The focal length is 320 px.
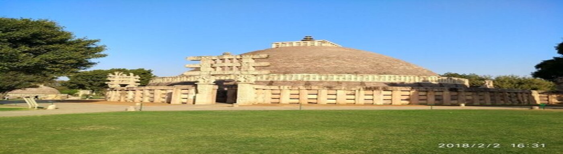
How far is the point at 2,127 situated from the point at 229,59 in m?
20.0

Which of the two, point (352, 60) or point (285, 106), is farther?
point (352, 60)

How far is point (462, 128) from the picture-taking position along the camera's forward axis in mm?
8922

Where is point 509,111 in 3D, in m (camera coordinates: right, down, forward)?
(11.68, 1.75, 16.58)

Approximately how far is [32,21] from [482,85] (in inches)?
2336

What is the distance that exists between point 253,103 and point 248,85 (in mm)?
1593

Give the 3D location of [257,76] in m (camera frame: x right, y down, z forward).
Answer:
(-2.67, -0.05, 36.75)

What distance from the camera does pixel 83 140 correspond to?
6930mm

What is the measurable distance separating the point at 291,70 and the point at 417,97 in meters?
15.5

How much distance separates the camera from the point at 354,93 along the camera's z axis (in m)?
26.0

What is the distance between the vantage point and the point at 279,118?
39.7 ft

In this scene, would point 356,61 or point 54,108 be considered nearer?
point 54,108

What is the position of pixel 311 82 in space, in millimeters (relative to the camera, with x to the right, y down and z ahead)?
(3150, 592, 34062)

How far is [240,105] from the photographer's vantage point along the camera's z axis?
2375 cm

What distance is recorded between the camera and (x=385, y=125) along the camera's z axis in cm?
979

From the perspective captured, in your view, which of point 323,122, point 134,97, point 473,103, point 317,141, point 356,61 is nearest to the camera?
point 317,141

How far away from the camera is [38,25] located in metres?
25.1

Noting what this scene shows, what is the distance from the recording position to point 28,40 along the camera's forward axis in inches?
966

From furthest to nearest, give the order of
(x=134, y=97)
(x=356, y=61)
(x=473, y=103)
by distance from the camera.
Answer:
(x=356, y=61) → (x=134, y=97) → (x=473, y=103)

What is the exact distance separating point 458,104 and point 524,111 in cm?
1015

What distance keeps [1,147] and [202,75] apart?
21487 mm

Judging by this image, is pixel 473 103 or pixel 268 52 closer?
pixel 473 103

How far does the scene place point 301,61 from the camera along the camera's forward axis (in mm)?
41875
